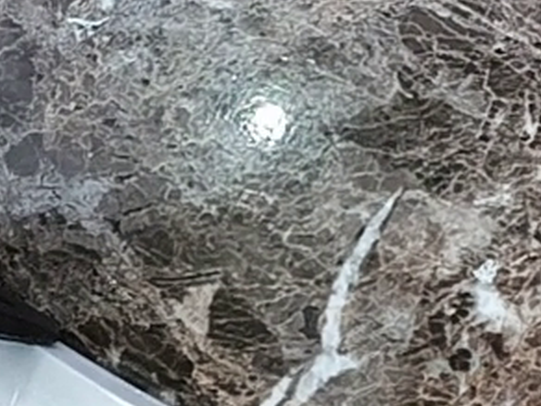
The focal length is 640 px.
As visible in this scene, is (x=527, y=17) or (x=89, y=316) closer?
(x=527, y=17)

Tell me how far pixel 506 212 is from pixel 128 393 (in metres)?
0.110

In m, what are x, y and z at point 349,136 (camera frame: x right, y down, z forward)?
(0.022, -0.018, 0.172)

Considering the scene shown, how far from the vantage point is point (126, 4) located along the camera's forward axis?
0.683 ft

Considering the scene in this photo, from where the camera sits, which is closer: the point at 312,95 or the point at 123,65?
the point at 312,95

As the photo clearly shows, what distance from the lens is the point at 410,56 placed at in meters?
0.171

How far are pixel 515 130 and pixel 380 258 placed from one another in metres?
0.049

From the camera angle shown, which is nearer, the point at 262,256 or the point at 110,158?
the point at 262,256

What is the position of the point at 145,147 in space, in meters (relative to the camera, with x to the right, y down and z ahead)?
(-0.038, -0.017, 0.192)

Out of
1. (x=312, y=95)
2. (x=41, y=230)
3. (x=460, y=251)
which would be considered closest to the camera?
(x=460, y=251)

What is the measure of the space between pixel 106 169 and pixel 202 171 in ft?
0.111

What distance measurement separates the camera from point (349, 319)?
161mm

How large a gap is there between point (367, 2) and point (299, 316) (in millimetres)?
92

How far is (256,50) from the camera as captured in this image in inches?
7.36

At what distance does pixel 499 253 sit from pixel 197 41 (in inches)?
4.36

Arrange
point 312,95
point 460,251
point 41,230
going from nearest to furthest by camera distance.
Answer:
point 460,251 < point 312,95 < point 41,230

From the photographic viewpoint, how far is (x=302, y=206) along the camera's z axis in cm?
17.2

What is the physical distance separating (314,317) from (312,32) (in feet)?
0.270

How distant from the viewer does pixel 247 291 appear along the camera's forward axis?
172mm

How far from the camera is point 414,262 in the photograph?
0.159 m

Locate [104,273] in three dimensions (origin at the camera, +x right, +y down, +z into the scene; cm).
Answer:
(-5.0, 2.2, 18.7)

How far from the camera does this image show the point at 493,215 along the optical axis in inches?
6.08

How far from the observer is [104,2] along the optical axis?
21.2 centimetres
